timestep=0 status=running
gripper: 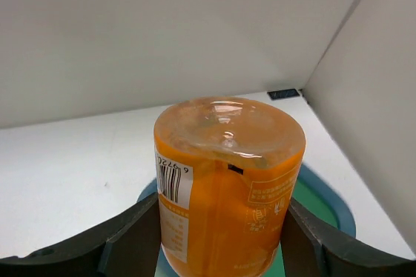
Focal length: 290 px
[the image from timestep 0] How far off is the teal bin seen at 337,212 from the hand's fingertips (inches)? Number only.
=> 10.0
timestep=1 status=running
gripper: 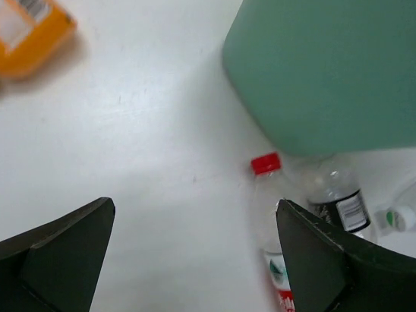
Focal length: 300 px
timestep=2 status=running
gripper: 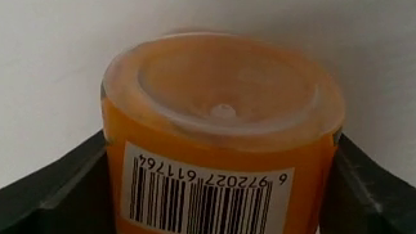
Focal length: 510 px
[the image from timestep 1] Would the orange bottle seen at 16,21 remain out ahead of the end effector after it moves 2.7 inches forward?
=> Yes.
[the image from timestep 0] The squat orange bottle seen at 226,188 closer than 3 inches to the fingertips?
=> Yes.
